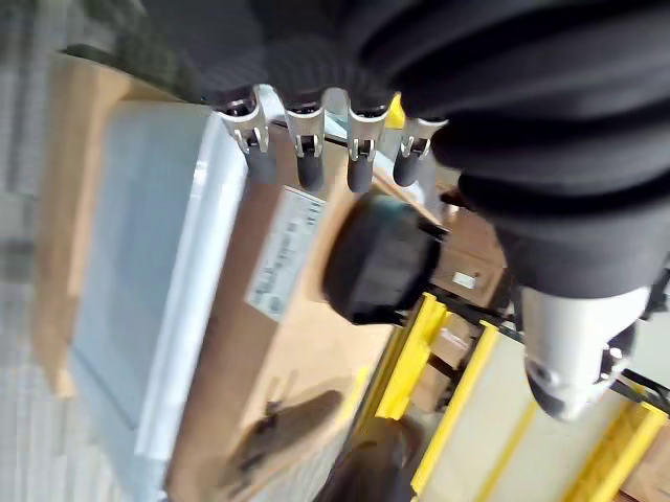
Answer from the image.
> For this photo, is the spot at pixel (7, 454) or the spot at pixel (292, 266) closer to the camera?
spot at pixel (292, 266)
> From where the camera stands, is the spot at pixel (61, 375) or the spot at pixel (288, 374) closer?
spot at pixel (288, 374)
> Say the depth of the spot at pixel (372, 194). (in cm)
36.7
